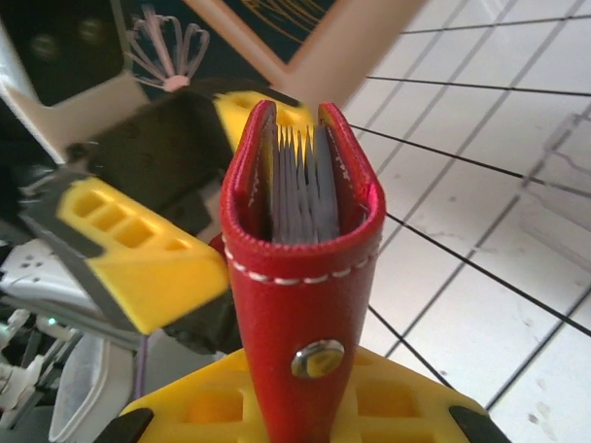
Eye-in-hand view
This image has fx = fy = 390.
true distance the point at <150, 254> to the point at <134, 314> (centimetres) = 2
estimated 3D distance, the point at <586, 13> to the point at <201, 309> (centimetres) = 55
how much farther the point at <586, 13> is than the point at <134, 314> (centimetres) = 31
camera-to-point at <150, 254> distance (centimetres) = 11
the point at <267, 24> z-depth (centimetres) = 69
